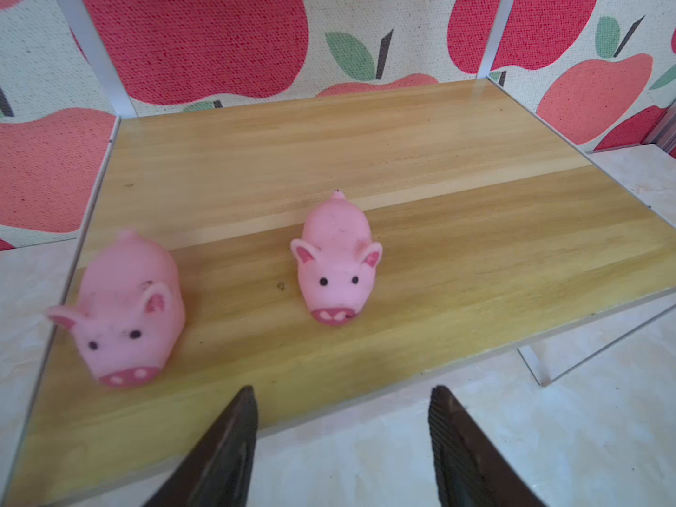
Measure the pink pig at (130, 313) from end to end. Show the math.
Actual size ≈ 3.9 cm
Edge pixels: (86, 268), (169, 354)
Size in the image = sqrt((169 - 86)^2 + (354 - 268)^2) = 120 px
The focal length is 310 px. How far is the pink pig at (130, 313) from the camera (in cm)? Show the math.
Depth = focal length * actual size / size in the image = 310 * 3.9 / 120 = 10.1 cm
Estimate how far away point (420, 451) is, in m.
0.235
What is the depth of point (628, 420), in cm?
25.4
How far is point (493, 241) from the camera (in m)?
0.155
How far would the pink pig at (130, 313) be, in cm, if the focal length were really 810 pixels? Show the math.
Depth = focal length * actual size / size in the image = 810 * 3.9 / 120 = 26.3 cm
